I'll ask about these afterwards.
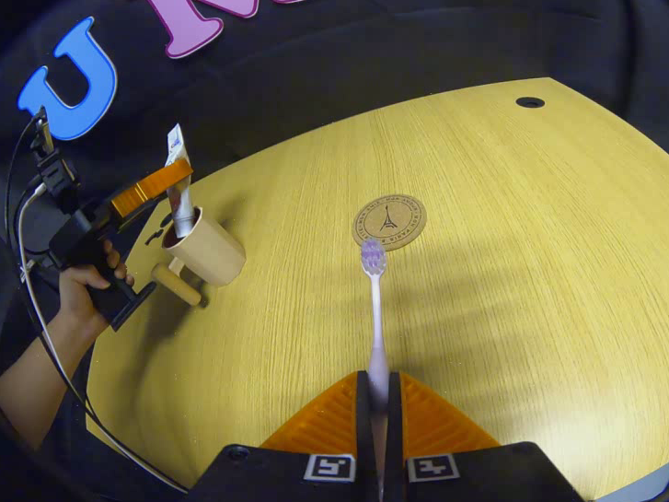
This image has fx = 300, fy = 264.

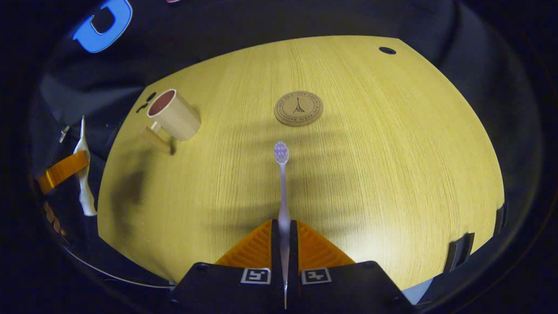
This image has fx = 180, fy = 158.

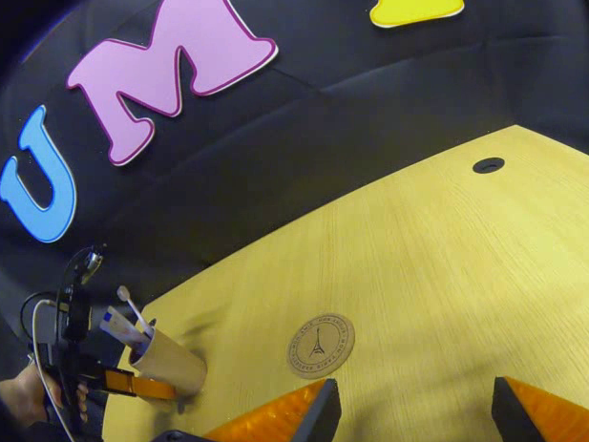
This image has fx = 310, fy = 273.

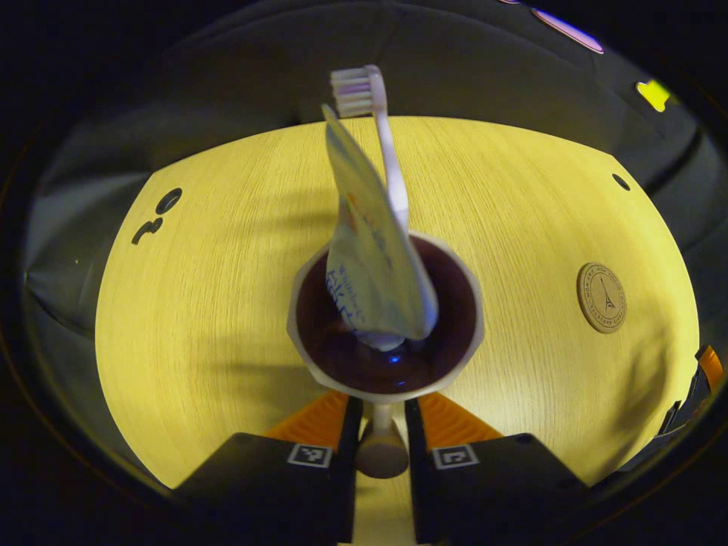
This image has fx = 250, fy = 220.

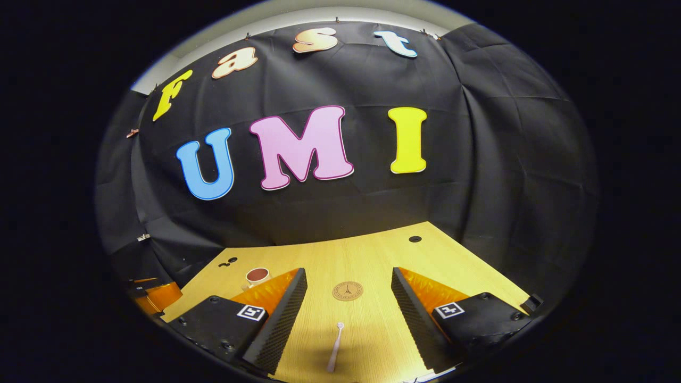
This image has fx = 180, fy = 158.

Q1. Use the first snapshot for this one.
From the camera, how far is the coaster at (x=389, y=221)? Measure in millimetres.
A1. Looks like 344 millimeters.

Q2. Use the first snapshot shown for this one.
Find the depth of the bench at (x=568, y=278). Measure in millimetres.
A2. The depth is 202 millimeters.

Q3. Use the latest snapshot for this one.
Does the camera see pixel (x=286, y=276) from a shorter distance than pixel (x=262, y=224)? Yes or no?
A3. yes

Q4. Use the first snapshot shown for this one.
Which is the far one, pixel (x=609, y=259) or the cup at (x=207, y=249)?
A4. The cup at (x=207, y=249) is the more distant one.

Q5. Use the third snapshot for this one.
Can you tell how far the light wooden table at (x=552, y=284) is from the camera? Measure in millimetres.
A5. I'd estimate 182 millimeters.

